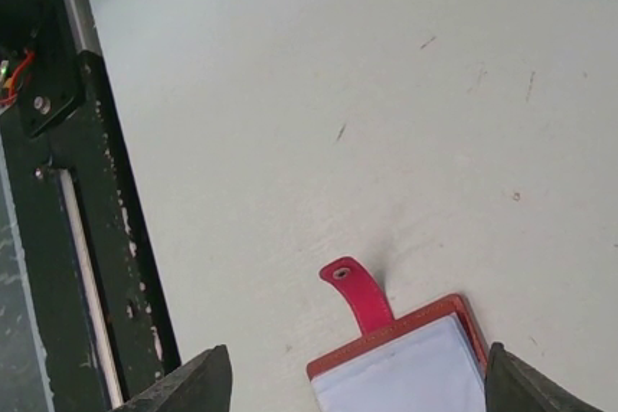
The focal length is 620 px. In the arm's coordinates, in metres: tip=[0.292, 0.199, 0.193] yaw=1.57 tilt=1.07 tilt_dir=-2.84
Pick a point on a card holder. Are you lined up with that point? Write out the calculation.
Card holder: pixel (396, 385)
Spot straight below the gripper: (531, 359)
Offset right in the image ≈ -0.067 m
Offset up in the image ≈ -0.014 m
Image right, in the arm's axes = (cos(yaw), sin(yaw)) = (cos(1.57), sin(1.57)) = (0.001, 1.000)
Image up, in the arm's axes = (-sin(yaw), cos(yaw)) = (-1.000, 0.001)
Move = offset right × image right + offset up × image up = -0.067 × (0.001, 1.000) + (-0.014) × (-1.000, 0.001) = (0.014, -0.067) m
Goal = tip + move = (0.292, 0.199) + (0.014, -0.067) = (0.306, 0.132) m
Length of the move = √(0.014² + (-0.067)²) = 0.068 m
Lined up (within 0.02 m)? 0.068 ≥ 0.02, so no
